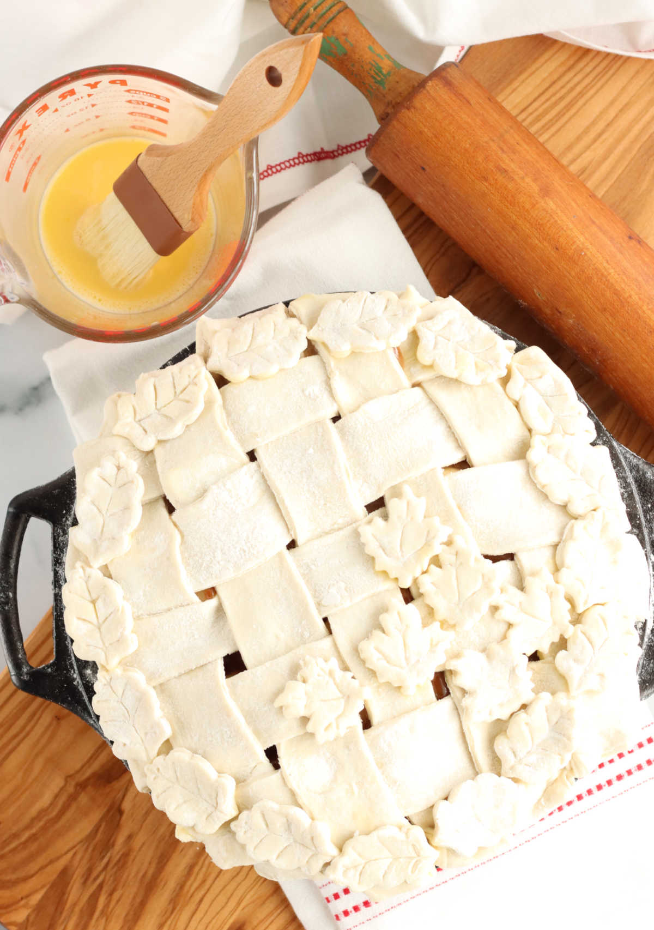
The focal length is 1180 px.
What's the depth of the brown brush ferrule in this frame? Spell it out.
Fifty-five centimetres.
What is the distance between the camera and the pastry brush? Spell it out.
Fifty-three centimetres.
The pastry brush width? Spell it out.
Three centimetres.
